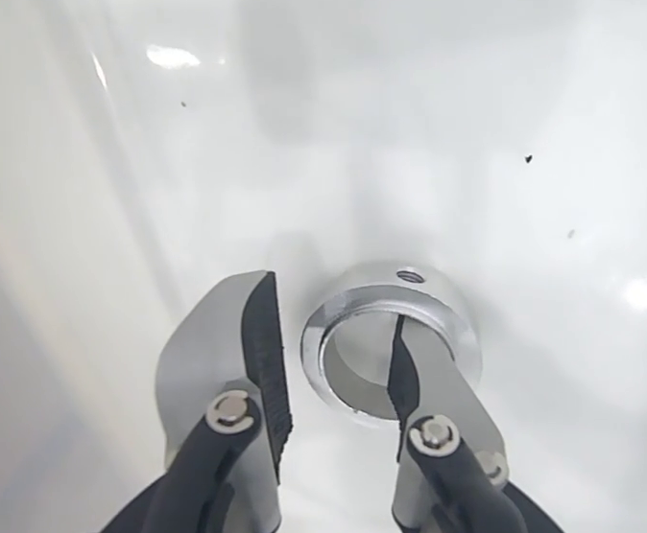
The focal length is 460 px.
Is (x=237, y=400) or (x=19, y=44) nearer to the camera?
(x=237, y=400)

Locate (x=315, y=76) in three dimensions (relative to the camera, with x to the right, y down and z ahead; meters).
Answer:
(-0.002, -0.043, 0.109)

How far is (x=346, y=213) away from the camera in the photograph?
0.122 metres

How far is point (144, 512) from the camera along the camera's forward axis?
7.6 centimetres

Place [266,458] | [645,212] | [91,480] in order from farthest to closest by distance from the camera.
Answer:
[91,480] → [645,212] → [266,458]

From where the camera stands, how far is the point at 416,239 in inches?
4.73

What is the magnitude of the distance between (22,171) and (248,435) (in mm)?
109

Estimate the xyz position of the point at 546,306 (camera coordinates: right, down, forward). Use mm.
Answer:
(60, 10, 121)

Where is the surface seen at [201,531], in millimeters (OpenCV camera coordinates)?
(-19, 41, 67)

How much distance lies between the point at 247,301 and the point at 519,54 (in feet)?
0.260

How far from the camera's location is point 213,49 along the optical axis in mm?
112

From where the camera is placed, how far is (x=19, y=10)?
0.116m

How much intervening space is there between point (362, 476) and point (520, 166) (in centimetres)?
12.2

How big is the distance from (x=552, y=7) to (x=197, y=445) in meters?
0.109

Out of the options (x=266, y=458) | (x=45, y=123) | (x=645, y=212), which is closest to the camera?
(x=266, y=458)

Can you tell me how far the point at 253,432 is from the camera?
82mm

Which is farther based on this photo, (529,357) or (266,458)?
(529,357)

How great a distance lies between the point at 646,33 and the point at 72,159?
0.463 ft

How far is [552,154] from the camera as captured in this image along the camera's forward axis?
0.105 metres

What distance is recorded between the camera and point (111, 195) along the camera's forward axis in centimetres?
13.4

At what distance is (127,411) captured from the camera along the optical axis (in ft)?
0.570
